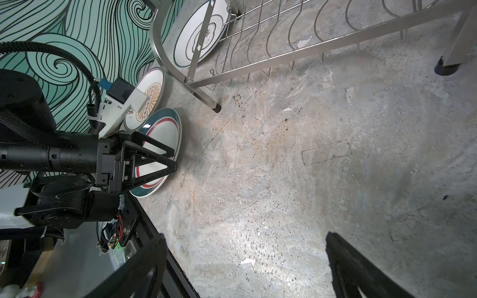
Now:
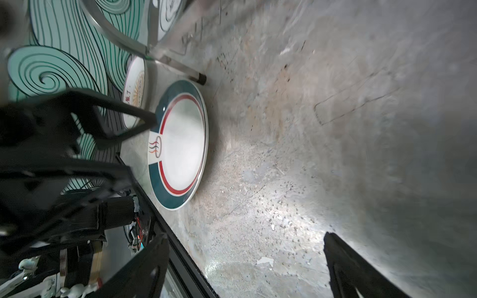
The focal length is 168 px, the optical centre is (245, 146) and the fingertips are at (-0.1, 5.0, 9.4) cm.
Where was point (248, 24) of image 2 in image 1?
[263, 81]
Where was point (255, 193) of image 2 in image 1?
[248, 206]
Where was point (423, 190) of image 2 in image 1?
[358, 217]
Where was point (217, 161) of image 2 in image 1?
[219, 176]
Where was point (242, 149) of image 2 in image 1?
[243, 170]
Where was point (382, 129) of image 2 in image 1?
[341, 176]
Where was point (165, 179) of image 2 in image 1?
[161, 182]
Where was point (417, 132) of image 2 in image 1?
[358, 182]
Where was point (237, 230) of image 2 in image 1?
[227, 235]
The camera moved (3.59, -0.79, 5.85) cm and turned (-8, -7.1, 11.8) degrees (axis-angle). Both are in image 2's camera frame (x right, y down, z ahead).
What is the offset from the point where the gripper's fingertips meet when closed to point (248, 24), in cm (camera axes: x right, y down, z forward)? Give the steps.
In image 1: (263, 81)
Lens distortion: small
Corrected for the turn = (263, 81) rotated by (8, 7.1, -11.8) degrees = (269, 46)
Shift in y = 46 - 24 = 22 px
Pixels from centre = 46 - 146 = -100 px
Depth = (focal length * move down - pixels from centre * move ahead) / shift = (168 * (-0.79) - (-100) * 5.85) / 22 = (-132.72 - (-585)) / 22 = 452.28 / 22 = 20.6 cm
Right of the camera ~ 0.3 cm
Down from the camera ~ -14.1 cm
Offset = (right, down, depth) - fingertips = (0.3, -14.1, 20.6) - (-0.1, 5.0, 9.4) = (0.4, -19.1, 11.2) cm
Between the fingers? no
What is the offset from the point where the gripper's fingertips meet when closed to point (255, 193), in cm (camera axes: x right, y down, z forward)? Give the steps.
In image 1: (248, 206)
Lens distortion: small
Corrected for the turn = (248, 206) rotated by (8, 7.1, -11.8) degrees = (278, 177)
Shift in x = 278 - 255 = 23 px
Pixels from centre = 278 - 245 = 33 px
Depth = (focal length * move right - pixels from centre * move ahead) / shift = (168 * 3.59 - 33 * 5.85) / 23 = (603.12 - 193.05) / 23 = 410.07 / 23 = 17.8 cm
Right of the camera ~ 1.0 cm
Down from the camera ~ 4.7 cm
Offset = (right, down, depth) - fingertips = (1.0, 4.7, 17.8) - (-0.1, 5.0, 9.4) = (1.1, -0.3, 8.4) cm
Between the fingers? no
